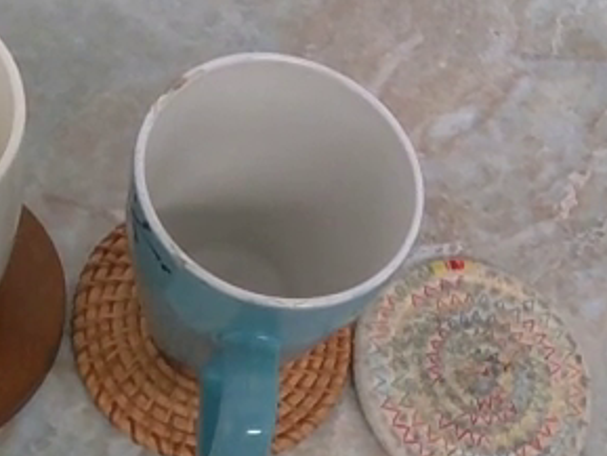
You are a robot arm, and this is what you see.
| the blue mug at (274, 206) depth from viewpoint (millimeters) | 298 |
| point (444, 99) depth from viewpoint (millimeters) | 415 |
| the patterned coaster at (473, 379) depth from viewpoint (millimeters) | 335 |
| the woven coaster at (127, 375) depth from viewpoint (millimeters) | 296 |
